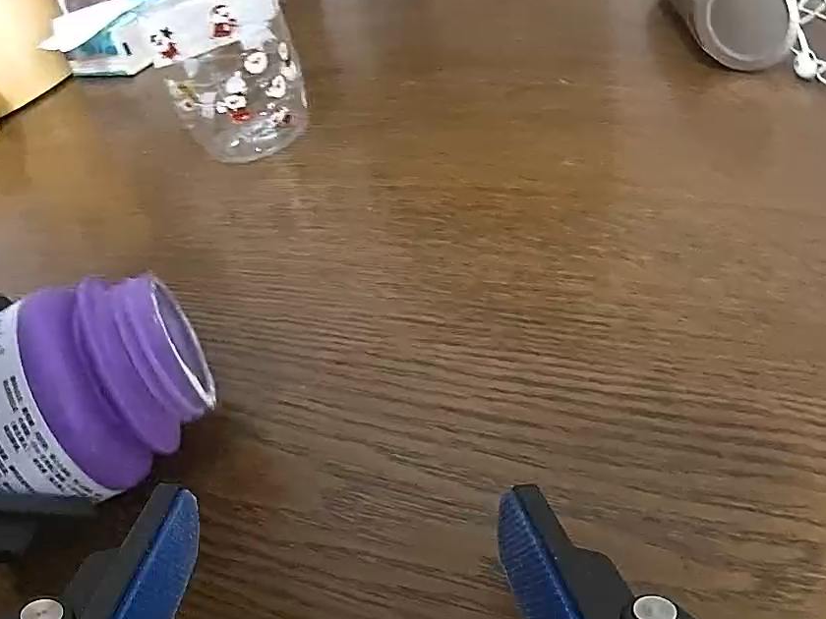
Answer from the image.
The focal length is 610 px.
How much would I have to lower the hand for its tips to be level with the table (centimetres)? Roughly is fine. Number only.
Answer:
2
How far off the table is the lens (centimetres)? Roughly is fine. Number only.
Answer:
14
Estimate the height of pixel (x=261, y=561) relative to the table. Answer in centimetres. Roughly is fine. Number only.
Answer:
0
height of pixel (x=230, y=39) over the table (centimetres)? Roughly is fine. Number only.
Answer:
7
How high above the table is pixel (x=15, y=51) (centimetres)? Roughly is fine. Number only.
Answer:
6
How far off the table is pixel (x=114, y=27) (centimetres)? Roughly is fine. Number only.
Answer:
5
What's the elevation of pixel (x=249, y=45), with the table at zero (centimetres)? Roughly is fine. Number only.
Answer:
6
